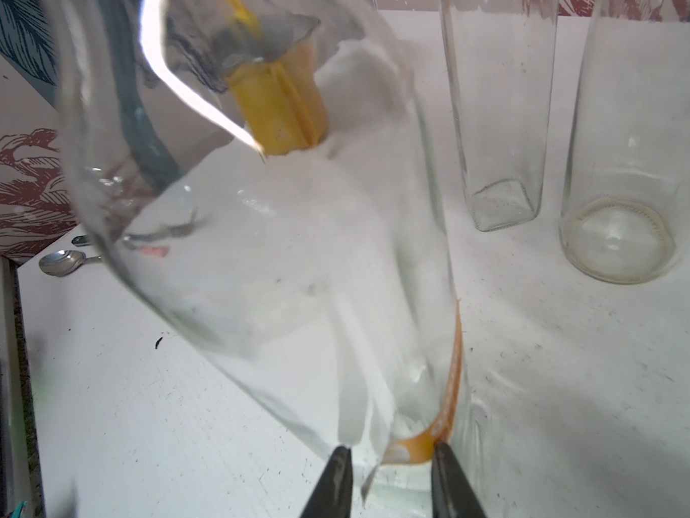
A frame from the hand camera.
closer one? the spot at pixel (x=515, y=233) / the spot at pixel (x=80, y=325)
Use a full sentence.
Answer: Of the spot at pixel (x=515, y=233) and the spot at pixel (x=80, y=325), the shallower in depth is the spot at pixel (x=515, y=233).
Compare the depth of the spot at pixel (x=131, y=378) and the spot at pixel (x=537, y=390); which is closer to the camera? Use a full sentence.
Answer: Comparing the spot at pixel (x=131, y=378) with the spot at pixel (x=537, y=390), the nearer to the camera is the spot at pixel (x=537, y=390).
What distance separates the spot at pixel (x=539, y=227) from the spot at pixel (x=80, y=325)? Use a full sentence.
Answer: A string stretched from the spot at pixel (x=539, y=227) to the spot at pixel (x=80, y=325) would measure 456 mm.
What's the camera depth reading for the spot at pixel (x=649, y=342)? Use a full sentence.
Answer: The z-distance from the camera to the spot at pixel (x=649, y=342) is 175 mm.
